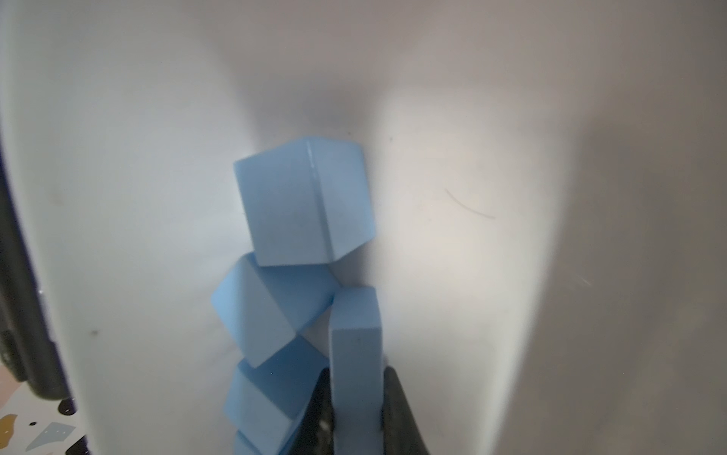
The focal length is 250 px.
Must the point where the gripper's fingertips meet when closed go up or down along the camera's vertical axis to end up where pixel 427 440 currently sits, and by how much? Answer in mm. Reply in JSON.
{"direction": "down", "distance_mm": 25}

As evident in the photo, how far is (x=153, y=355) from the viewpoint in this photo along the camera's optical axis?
87 millimetres

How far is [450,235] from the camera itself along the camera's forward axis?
0.258ft

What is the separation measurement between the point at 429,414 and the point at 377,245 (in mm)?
65

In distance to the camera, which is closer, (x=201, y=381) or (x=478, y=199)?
(x=478, y=199)

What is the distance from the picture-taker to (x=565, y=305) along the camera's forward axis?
7.0cm

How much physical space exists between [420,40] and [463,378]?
0.327 feet

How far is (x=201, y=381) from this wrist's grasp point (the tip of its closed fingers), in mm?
64

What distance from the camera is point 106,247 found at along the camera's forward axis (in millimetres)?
75

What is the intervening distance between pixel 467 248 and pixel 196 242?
9.4cm

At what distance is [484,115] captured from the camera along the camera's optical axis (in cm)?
6.6

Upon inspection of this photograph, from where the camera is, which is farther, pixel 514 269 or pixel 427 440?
pixel 427 440

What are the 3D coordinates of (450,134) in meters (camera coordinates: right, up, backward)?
(0.025, 0.026, -0.071)

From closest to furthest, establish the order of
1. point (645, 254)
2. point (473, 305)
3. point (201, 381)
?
point (645, 254)
point (473, 305)
point (201, 381)

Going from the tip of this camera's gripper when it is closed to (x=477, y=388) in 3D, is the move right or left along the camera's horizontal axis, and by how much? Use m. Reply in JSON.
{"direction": "right", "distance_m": 0.040}

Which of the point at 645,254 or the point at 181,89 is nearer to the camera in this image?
the point at 645,254

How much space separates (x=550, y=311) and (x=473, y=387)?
0.04 m

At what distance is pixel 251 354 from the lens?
0.285 ft

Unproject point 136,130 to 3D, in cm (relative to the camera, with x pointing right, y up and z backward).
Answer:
(-6.7, 2.9, -7.7)

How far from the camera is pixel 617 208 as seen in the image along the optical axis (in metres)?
0.06

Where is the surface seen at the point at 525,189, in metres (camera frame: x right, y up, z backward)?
(0.044, 0.011, -0.067)

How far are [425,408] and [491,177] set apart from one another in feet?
0.27

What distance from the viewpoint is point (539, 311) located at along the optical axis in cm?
7.4

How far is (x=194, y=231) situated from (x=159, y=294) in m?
0.02

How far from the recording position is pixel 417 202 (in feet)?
0.26

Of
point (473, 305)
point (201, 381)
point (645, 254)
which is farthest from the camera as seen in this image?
point (201, 381)

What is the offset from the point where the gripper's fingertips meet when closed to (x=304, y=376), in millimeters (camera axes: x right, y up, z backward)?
(-21, -1, -4)
